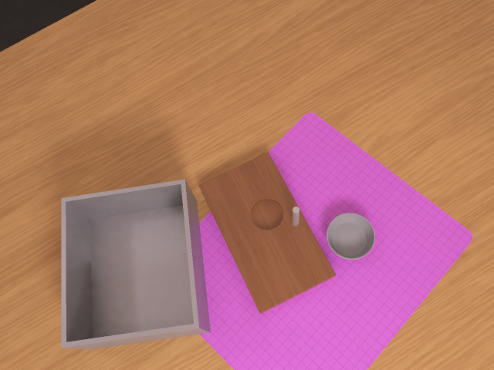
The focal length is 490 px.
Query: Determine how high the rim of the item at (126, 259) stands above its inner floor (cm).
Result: 9
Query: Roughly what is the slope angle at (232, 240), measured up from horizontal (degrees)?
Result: 0
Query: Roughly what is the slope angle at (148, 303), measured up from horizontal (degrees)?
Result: 0
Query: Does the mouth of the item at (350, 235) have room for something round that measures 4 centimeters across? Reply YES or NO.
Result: YES.
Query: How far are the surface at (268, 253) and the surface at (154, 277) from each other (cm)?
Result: 17
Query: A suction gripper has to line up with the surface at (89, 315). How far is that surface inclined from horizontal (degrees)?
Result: 88
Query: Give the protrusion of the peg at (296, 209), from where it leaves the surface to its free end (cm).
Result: 7
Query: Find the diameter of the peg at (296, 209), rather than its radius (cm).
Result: 1
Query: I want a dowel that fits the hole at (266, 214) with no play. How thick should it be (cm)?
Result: 5
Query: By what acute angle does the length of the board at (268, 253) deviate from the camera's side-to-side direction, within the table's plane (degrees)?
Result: 64
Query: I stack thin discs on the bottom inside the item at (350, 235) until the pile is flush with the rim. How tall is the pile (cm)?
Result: 2
